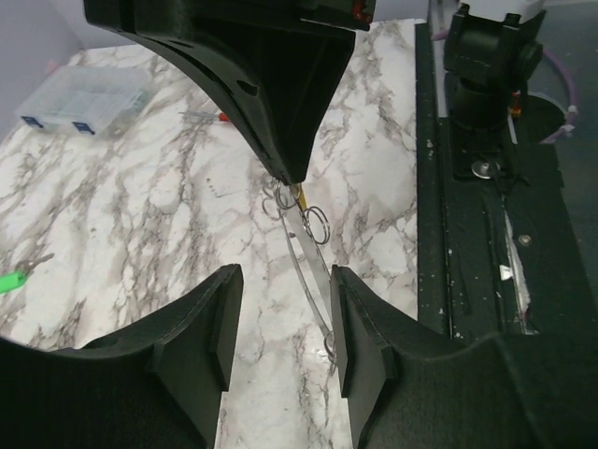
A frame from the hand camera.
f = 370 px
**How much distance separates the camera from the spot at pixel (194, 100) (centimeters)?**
Somewhere near 61.1 cm.

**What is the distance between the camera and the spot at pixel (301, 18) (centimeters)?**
Roughly 13.1 cm.

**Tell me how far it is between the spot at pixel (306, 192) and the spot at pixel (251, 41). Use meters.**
It comes to 0.334 m.

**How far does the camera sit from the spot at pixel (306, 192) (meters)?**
About 0.459 m.

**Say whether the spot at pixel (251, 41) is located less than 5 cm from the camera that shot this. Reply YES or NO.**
NO

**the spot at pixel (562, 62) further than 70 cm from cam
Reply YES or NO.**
NO

